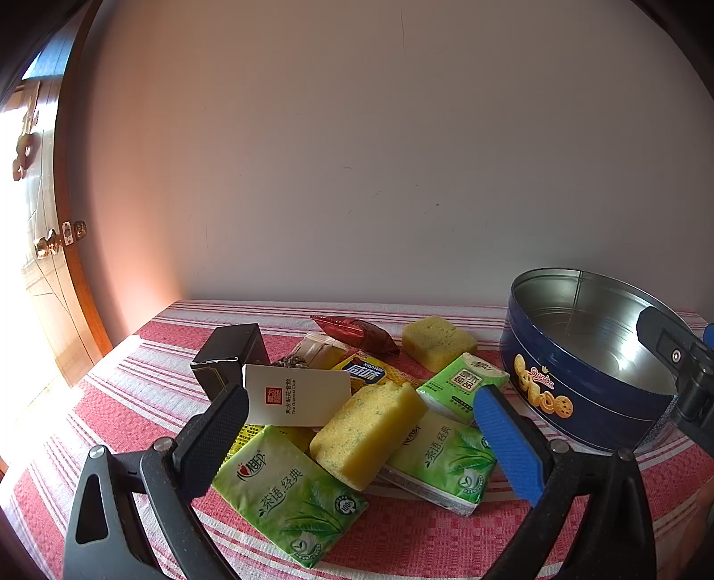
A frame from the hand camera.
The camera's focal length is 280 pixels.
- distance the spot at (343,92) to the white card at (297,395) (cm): 36
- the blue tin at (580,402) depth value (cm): 14
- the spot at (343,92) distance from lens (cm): 28
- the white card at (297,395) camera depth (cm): 17
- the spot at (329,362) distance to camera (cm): 24
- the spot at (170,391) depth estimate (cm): 23
